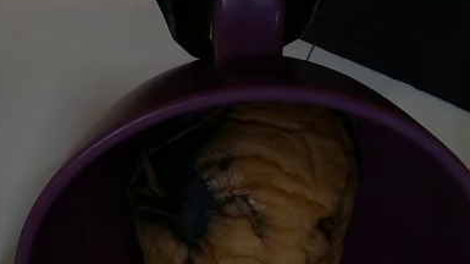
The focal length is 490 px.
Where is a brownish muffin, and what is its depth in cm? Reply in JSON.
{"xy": [243, 191], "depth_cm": 11.7}
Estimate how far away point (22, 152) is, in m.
0.67
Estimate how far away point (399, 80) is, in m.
0.67
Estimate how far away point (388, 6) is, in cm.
65.3
